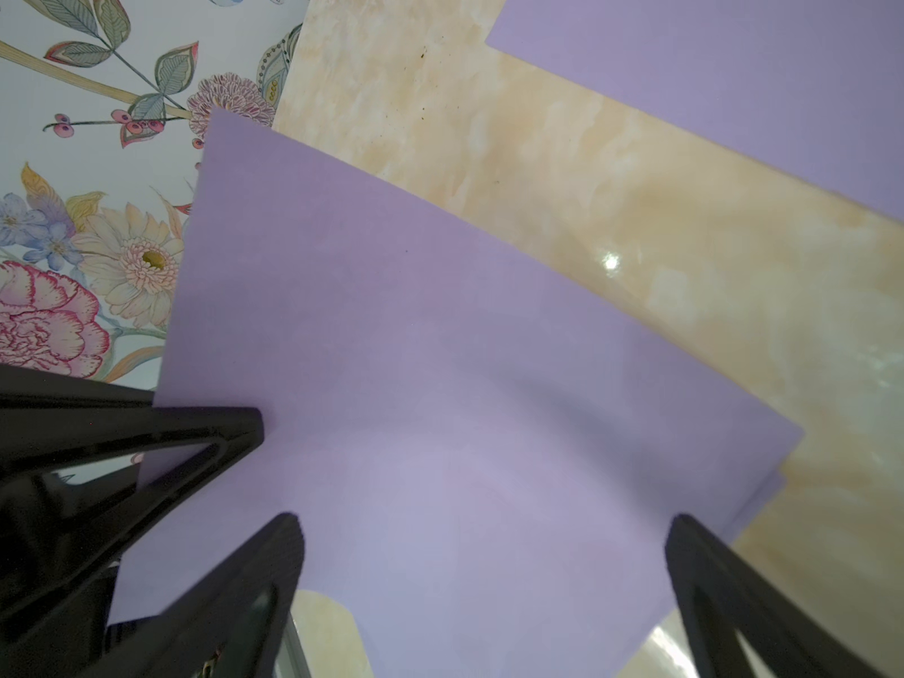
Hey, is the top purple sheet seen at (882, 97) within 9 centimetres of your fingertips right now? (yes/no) No.
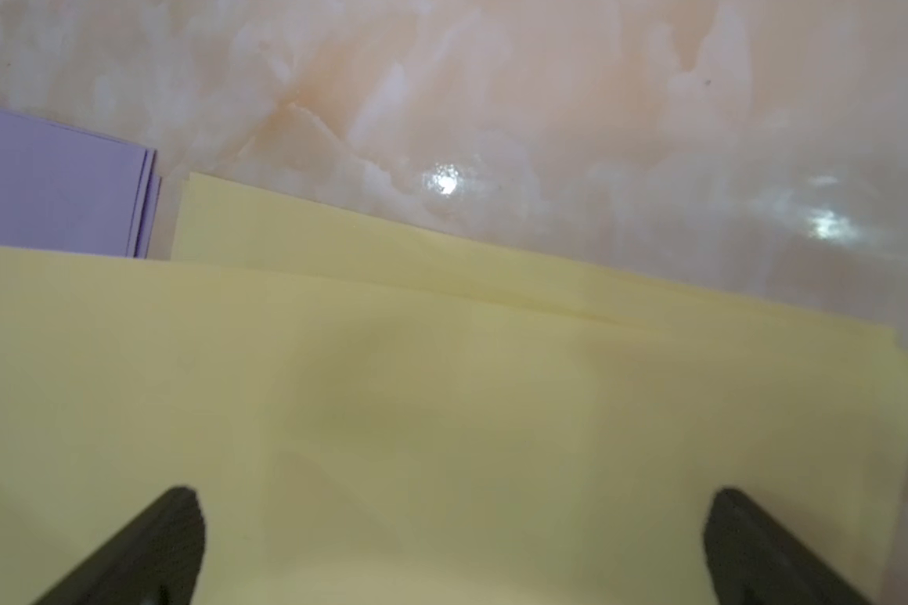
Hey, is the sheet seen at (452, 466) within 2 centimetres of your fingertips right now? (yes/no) No.
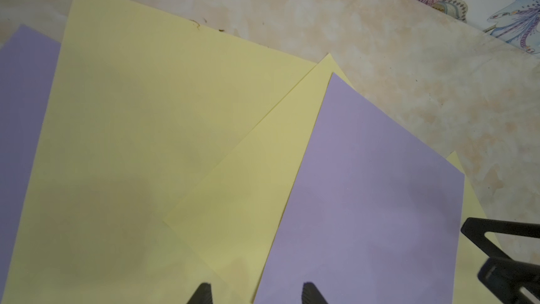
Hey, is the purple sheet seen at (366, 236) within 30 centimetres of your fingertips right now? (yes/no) Yes.
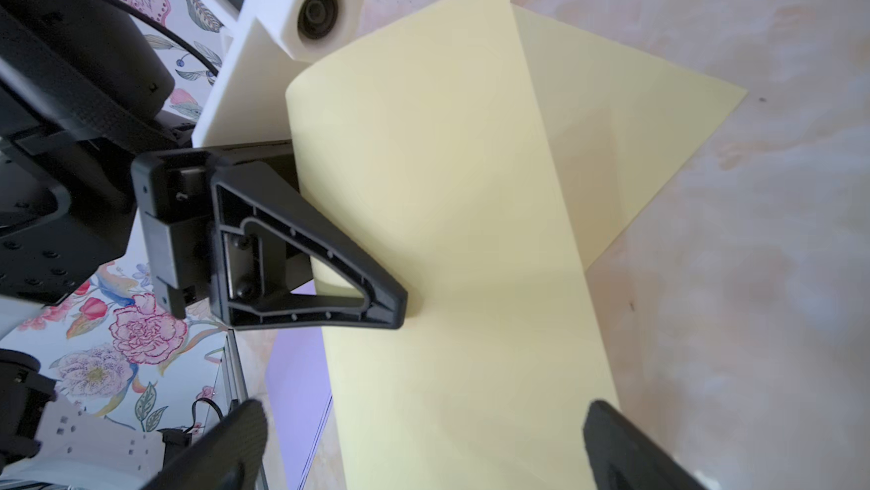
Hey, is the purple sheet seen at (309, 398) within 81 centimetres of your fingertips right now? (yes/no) Yes.
